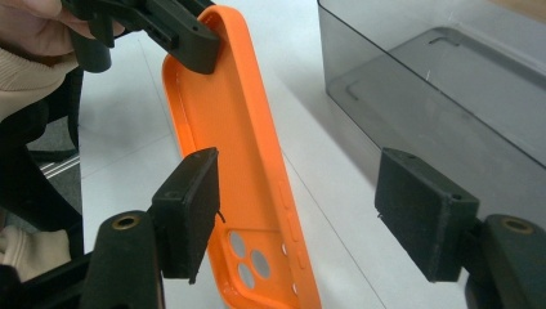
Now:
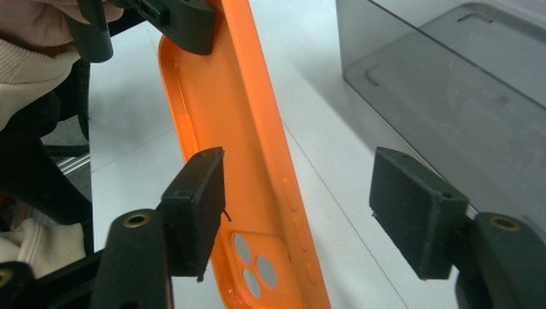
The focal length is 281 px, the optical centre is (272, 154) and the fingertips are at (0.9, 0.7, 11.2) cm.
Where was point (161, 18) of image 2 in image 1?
[171, 43]
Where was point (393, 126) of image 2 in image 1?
[371, 138]
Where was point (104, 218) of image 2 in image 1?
[95, 222]
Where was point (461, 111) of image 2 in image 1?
[429, 126]
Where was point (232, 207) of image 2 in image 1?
[227, 208]
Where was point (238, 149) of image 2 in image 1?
[236, 156]
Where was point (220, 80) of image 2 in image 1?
[221, 96]
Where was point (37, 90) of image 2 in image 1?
[30, 97]
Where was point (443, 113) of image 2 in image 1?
[414, 128]
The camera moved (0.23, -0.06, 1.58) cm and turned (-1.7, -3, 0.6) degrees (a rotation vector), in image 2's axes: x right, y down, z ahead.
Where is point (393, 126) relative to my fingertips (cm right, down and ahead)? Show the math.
Match in image 1: (371, 138)
Lens distortion: small
With the camera's turn undone = (371, 138) rotated by (1.7, 3, -0.6) degrees = (388, 128)
Disparity in x = 388 - 393 = -5 px, too small to triangulate
Depth ≈ 23.2 cm
Right of the camera = (x - centre x) · depth / focal length = (393 - 272) · 23.2 / 281 = 10.0 cm
Down from the camera = (y - centre y) · depth / focal length = (126 - 154) · 23.2 / 281 = -2.3 cm
From the fingertips = (right, down, depth) - fingertips = (10.0, -2.3, 23.2) - (0.9, 0.7, 11.2) = (9.1, -3.0, 12.0) cm
Is that point where the fingertips would close? no
